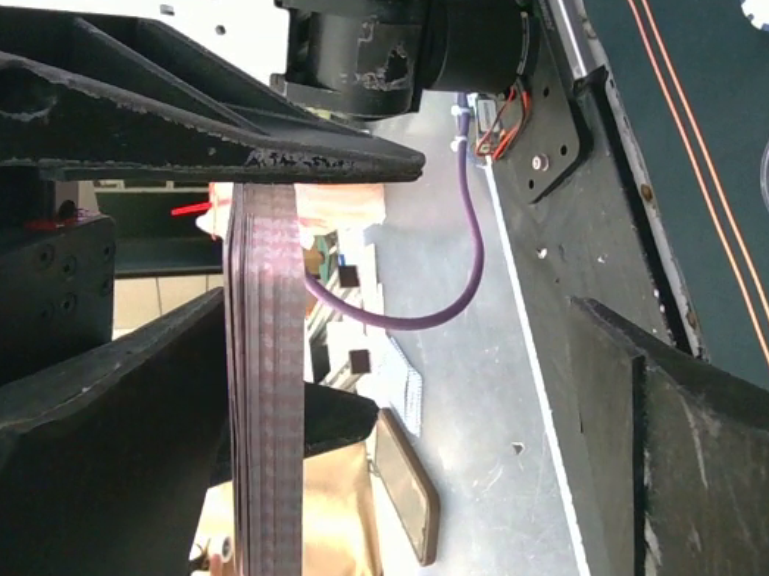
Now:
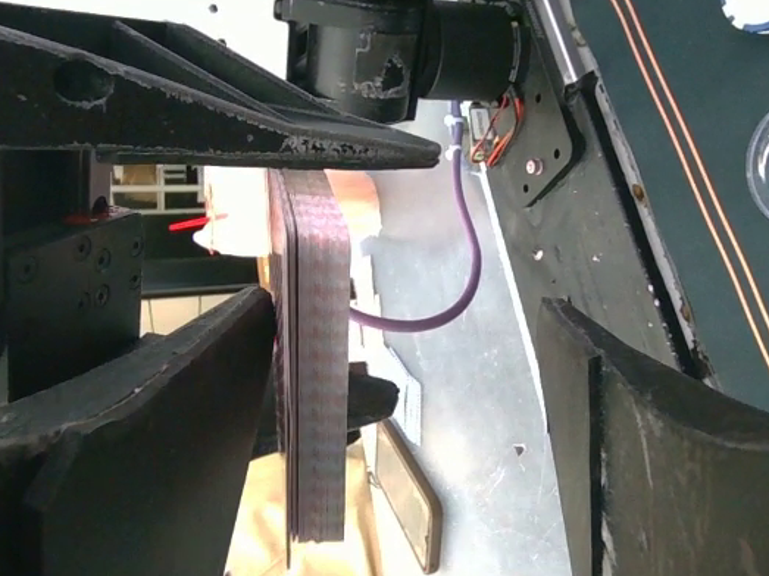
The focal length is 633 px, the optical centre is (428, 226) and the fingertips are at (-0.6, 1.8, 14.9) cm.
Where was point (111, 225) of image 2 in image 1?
[78, 231]
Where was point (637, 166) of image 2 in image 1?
[646, 166]
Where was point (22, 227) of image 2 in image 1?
out of view
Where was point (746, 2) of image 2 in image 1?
[766, 0]
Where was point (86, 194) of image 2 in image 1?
[51, 198]
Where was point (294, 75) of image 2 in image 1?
[295, 65]
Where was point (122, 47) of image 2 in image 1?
[83, 47]
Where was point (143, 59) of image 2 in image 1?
[104, 61]
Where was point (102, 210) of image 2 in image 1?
[69, 215]
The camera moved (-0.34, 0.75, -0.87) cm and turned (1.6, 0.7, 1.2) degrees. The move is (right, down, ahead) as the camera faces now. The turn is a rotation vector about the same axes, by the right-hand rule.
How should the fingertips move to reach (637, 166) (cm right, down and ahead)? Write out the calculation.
Match in image 1: (646, 166)
Lens distortion: small
Corrected for the turn = (646, 166) rotated by (-1.6, -0.7, -1.2) degrees = (636, 180)
Disparity in y = 180 − 166 = 14 px
Pixels from centre = 180 − 226 = -46 px
Depth = (focal length × move down − pixels from centre × move ahead) ÷ disparity = (633 × 0.75 − (-46) × (-0.87)) ÷ 14 = (474.75 − 40.02) ÷ 14 = 434.73 ÷ 14 = 31.1 cm
Right of the camera = (x − centre x) × depth ÷ focal length = (637 − 428) × 31.1 ÷ 633 = 10.3 cm
Down from the camera = (y − centre y) × depth ÷ focal length = (166 − 226) × 31.1 ÷ 633 = -2.9 cm
From the fingertips = (right, down, depth) − fingertips = (10.3, -2.9, 31.1) − (-0.6, 1.8, 14.9) = (10.9, -4.7, 16.2) cm
Would closing now pinch that exact spot? no
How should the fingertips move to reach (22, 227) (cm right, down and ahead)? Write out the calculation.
Match in image 1: out of view, so can't triangulate
Estimated depth ≈ 14.5 cm
Right of the camera = (x − centre x) × depth ÷ focal length = (22 − 428) × 14.5 ÷ 633 = -9.3 cm
Down from the camera = (y − centre y) × depth ÷ focal length = (227 − 226) × 14.5 ÷ 633 = 0.0 cm
From the fingertips = (right, down, depth) − fingertips = (-9.3, 0.0, 14.5) − (-0.6, 1.8, 14.9) = (-8.7, -1.8, -0.4) cm
Would closing now pinch that exact spot? no
